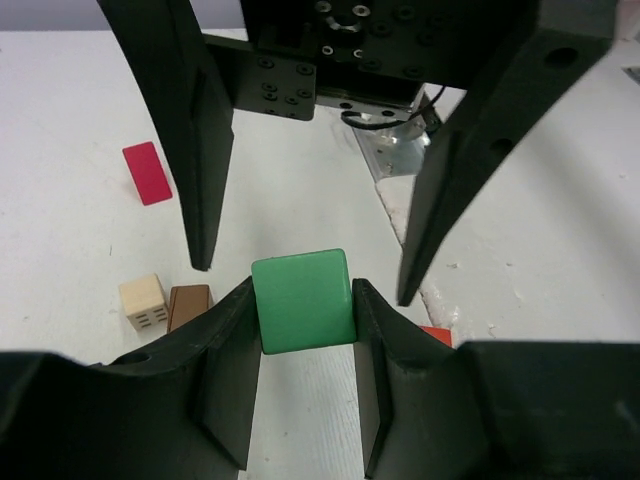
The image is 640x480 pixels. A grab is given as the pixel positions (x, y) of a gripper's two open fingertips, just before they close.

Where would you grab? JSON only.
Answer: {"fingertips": [[123, 184], [174, 169]]}

